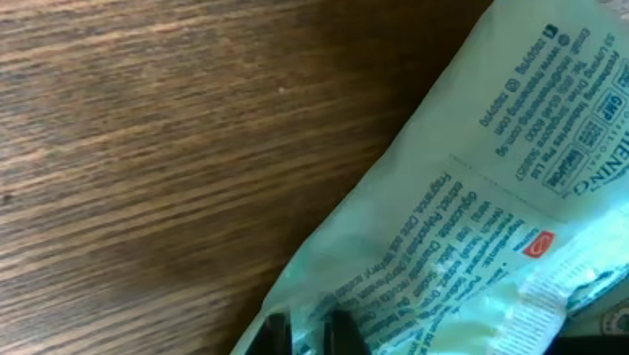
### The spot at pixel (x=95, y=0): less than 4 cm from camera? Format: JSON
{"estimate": false}

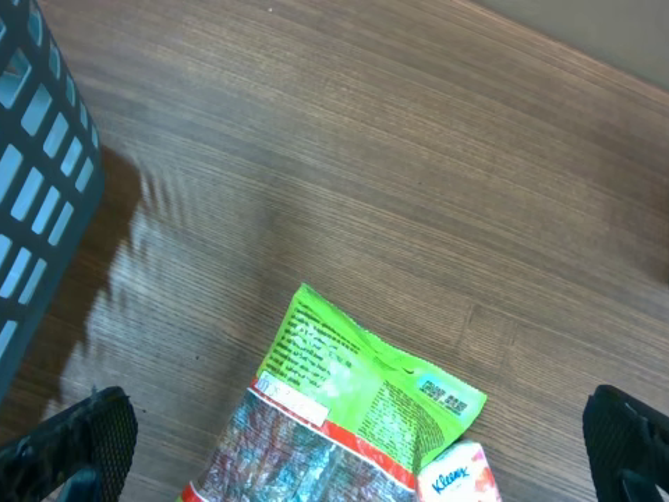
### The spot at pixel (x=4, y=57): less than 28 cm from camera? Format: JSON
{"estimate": true}

